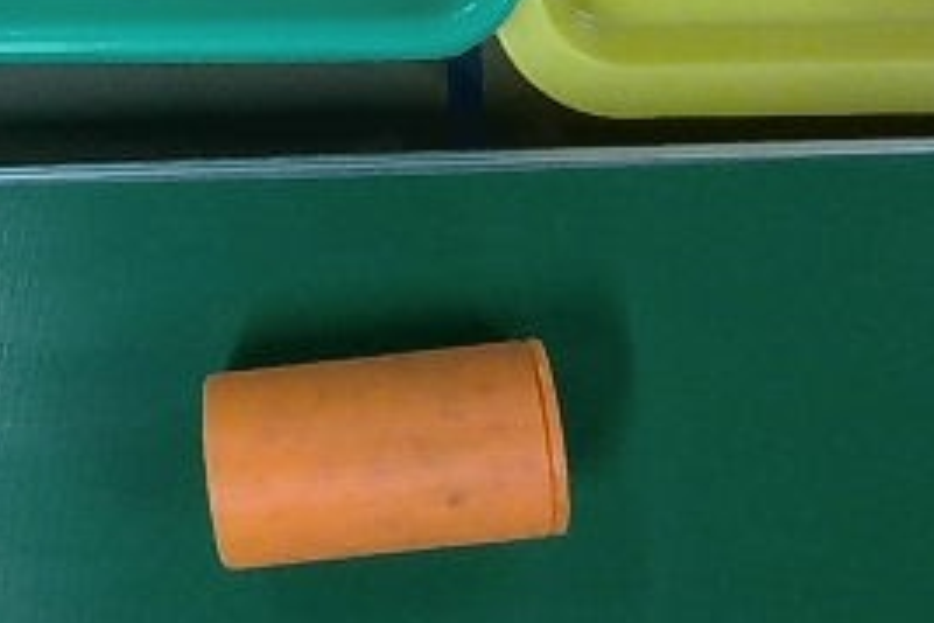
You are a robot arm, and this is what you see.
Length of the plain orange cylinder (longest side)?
The span of the plain orange cylinder along its longest direction is 8.3cm.

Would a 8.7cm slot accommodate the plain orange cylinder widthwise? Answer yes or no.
yes

